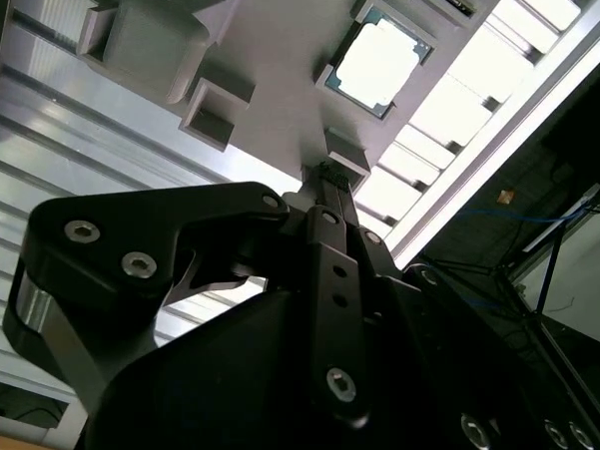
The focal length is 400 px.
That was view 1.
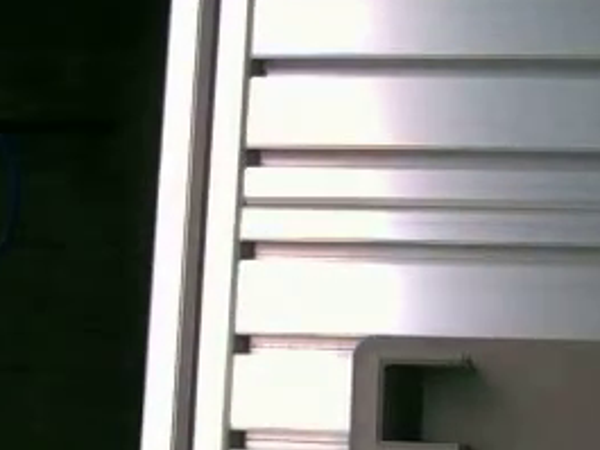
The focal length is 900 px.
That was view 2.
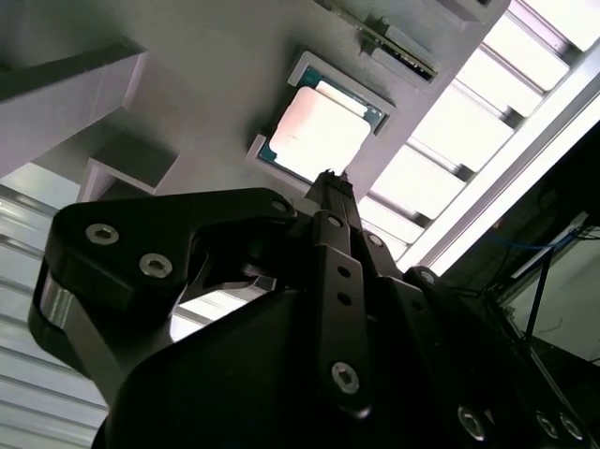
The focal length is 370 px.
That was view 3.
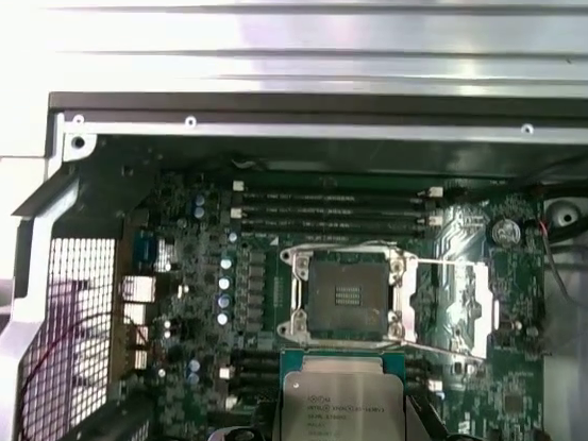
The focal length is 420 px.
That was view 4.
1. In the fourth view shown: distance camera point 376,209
12.3 in
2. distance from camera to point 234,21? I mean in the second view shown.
16.2 in
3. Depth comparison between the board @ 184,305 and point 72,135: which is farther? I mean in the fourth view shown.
the board @ 184,305
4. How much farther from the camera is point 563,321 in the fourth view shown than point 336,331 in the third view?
9.7 in
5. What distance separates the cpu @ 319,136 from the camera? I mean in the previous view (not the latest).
7.6 in
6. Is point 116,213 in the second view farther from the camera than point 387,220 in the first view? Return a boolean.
true
